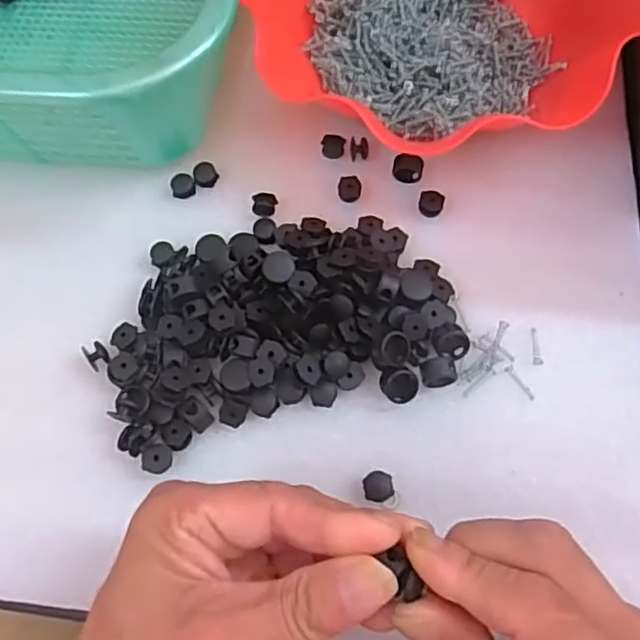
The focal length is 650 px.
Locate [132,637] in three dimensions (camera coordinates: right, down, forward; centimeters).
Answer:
(-5.8, 9.9, 21.2)

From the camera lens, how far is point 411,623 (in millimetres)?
217

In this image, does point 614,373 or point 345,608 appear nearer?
point 345,608

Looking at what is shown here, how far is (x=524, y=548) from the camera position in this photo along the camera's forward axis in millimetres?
212

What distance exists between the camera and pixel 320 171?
370mm

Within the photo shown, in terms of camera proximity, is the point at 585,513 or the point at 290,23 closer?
the point at 585,513

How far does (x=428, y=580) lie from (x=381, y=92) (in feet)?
0.868

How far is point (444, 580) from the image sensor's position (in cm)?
21.0

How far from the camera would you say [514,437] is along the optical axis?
0.311 m

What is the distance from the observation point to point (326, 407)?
12.70 inches

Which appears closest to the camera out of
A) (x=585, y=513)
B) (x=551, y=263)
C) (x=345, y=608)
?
(x=345, y=608)

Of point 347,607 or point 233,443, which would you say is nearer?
point 347,607

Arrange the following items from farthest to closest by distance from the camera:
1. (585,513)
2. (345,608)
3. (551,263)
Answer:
(551,263) > (585,513) > (345,608)

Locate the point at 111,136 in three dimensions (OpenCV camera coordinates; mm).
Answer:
(-109, -96, 335)

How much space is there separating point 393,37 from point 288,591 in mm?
300

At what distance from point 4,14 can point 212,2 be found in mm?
231

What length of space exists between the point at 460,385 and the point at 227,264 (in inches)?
5.13

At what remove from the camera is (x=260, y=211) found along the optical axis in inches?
14.06

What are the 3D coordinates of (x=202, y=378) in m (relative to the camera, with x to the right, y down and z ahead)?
(-0.057, 0.028, 0.321)

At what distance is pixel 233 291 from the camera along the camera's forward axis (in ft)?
1.092

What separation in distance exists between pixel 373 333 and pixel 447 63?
16.6 cm

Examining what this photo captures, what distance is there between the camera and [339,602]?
8.39 inches

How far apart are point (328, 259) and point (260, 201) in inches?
2.32
